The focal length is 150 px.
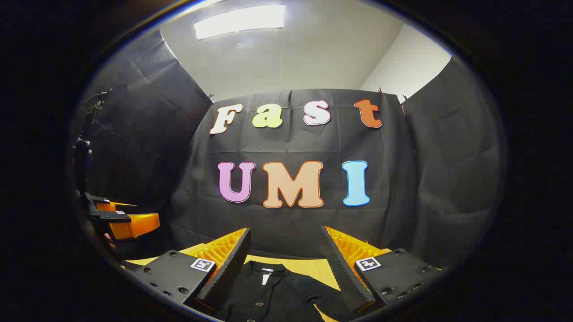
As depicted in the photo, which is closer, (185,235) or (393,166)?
(393,166)

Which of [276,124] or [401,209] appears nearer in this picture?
[401,209]

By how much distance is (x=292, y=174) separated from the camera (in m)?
0.907

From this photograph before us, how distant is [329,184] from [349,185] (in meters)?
0.122

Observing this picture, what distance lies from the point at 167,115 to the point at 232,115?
0.574m

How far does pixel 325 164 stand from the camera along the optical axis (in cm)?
88.3

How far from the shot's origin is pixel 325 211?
2.683ft

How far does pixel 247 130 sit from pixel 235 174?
1.278 ft

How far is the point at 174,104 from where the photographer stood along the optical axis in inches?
30.75

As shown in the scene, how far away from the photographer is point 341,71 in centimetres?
167.9

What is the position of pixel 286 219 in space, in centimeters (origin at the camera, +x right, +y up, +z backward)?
(1.7, -30.4, -84.9)

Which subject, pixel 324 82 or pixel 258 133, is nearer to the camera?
pixel 258 133

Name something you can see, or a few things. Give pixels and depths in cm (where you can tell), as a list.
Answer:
- yellow table (309,265): 56.9 cm
- dark stand (85,152)

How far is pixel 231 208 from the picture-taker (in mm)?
921

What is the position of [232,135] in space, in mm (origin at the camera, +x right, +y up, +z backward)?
(-399, 350, -1079)

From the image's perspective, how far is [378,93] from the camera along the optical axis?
3.061 ft

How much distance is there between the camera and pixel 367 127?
885 mm

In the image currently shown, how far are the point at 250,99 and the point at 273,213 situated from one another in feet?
3.637
